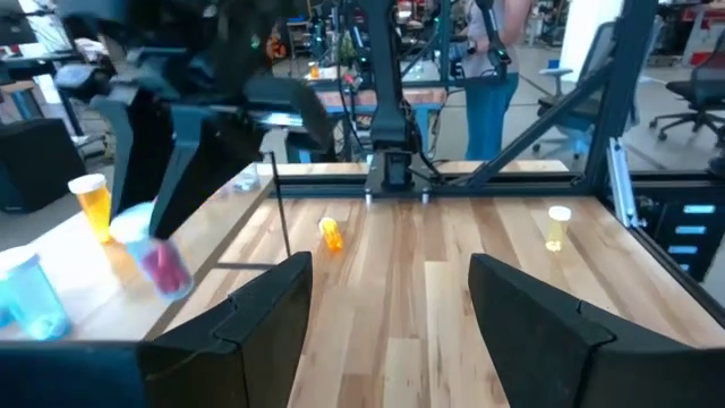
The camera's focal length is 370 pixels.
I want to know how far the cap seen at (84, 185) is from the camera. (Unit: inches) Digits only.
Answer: 12.9
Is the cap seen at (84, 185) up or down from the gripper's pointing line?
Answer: down
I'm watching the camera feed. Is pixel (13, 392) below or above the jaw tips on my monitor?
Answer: below
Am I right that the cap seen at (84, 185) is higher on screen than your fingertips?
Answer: yes
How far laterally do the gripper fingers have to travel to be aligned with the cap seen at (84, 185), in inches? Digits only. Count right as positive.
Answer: -10.4
